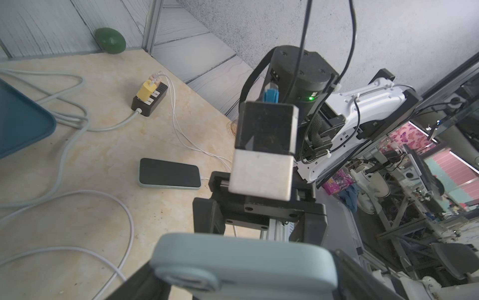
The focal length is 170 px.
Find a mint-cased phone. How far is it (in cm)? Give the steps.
Position in the image: (170, 173)
Endpoints: (139, 172), (199, 175)
Apparent size = sqrt((199 - 139)**2 + (175 - 172)**2) = 60 px
Physical size ~ 14.3 cm
Depth = focal length * physical size / apparent size = 170 * 14.3 / 60 = 40.5 cm
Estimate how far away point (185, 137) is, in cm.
52.4
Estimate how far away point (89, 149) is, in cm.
34.7
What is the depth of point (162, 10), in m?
0.643
